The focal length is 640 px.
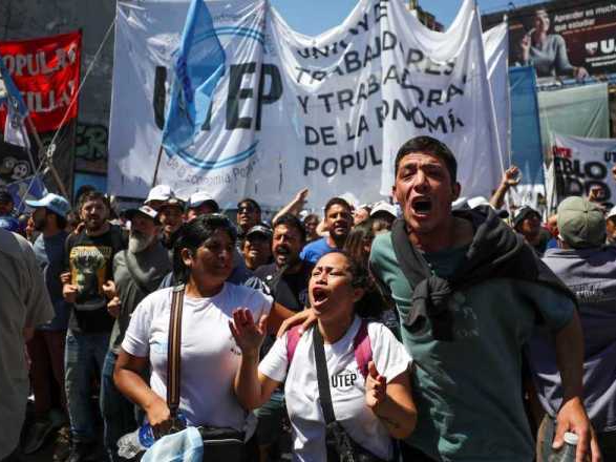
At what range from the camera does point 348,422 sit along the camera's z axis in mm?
2368

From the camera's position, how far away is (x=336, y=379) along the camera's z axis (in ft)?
8.00

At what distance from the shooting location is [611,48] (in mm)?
36397

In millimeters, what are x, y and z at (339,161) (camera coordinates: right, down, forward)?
(326, -718, 6608)

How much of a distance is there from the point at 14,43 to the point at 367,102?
522cm

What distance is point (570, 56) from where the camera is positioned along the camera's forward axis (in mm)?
37654

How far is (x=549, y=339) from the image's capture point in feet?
6.98

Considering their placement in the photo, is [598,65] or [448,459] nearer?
[448,459]

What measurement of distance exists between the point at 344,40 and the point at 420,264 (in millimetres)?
5334

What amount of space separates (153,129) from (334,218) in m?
3.08

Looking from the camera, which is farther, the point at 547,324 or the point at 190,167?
the point at 190,167

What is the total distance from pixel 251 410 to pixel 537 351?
119 cm

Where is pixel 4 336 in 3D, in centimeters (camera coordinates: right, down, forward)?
(-120, 42, 256)

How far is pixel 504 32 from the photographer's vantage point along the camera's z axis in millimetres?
6965

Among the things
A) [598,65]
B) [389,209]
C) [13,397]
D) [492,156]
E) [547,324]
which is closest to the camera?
[547,324]

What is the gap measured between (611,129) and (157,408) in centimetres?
3518

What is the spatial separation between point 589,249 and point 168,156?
4.46 metres

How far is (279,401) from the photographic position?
11.8 ft

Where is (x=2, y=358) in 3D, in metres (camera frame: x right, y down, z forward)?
(-1.20, 0.50, 2.55)

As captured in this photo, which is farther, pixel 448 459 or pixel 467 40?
pixel 467 40

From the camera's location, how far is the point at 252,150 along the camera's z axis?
260 inches

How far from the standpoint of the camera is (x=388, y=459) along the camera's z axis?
2.37m

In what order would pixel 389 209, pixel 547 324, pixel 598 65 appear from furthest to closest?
pixel 598 65 > pixel 389 209 > pixel 547 324
